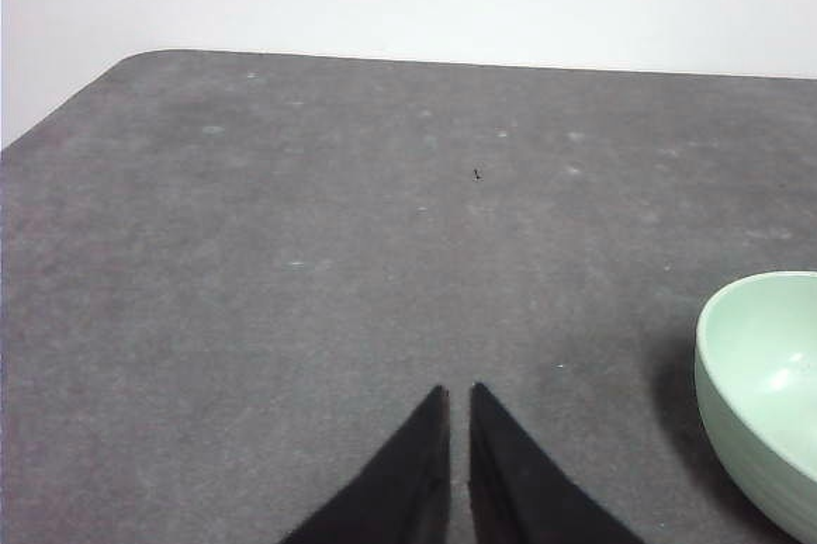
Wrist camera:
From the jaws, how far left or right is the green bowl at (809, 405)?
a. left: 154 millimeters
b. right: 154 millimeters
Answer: b.
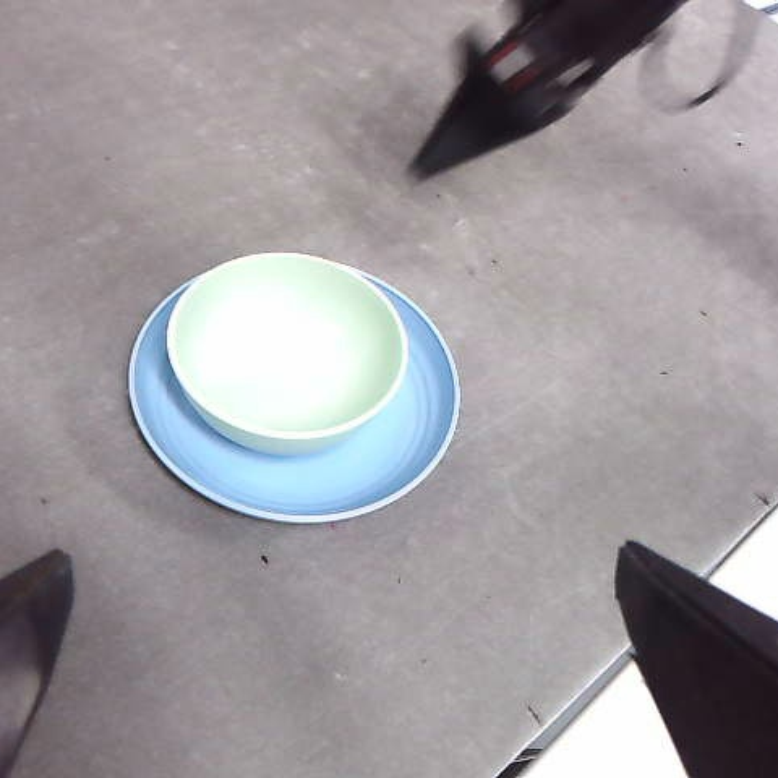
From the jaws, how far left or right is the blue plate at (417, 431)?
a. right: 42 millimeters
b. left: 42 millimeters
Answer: a.
